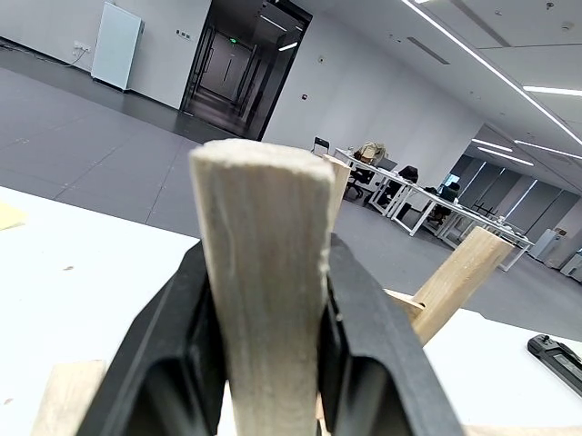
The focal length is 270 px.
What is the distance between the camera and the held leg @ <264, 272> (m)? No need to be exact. 0.06 metres
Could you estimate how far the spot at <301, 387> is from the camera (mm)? 70 millimetres
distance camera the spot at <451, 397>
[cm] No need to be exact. 40 centimetres
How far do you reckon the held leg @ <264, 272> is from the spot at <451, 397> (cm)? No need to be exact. 49 centimetres
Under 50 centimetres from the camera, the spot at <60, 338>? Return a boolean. true
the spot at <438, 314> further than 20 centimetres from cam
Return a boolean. true
